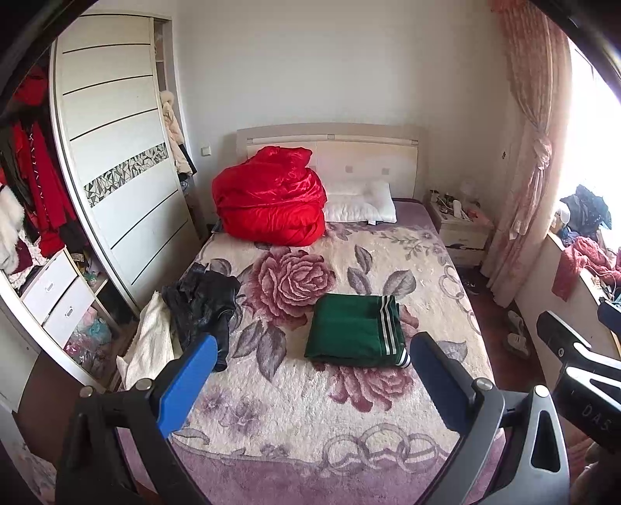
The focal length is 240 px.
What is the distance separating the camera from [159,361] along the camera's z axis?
2.272ft

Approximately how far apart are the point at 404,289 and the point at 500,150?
64.13 inches

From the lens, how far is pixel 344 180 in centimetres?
165.7

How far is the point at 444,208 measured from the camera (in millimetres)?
1548

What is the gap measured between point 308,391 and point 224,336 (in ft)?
1.224

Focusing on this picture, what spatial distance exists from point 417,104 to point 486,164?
794 millimetres

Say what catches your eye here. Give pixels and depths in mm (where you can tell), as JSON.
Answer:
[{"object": "cream cloth", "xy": [150, 346], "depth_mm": 720}, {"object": "bed", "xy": [295, 458], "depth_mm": 506}, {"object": "black jacket", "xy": [206, 307], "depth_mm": 893}, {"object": "green garment", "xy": [355, 328], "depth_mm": 771}, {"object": "wardrobe", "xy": [117, 155]}]

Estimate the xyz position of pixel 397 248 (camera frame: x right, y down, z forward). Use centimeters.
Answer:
(46.2, -8.6, 123.2)

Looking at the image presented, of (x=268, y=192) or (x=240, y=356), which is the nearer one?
(x=240, y=356)

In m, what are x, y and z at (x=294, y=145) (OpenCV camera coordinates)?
(-0.131, -0.857, 1.567)

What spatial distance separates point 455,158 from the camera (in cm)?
151.4

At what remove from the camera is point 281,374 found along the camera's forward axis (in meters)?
0.731

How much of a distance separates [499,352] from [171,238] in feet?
8.228

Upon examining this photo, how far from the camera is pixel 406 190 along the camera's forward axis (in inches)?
65.05

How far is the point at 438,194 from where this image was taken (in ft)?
5.403

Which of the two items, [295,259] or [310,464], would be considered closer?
[310,464]

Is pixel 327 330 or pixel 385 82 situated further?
pixel 385 82

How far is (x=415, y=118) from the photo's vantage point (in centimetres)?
139.0
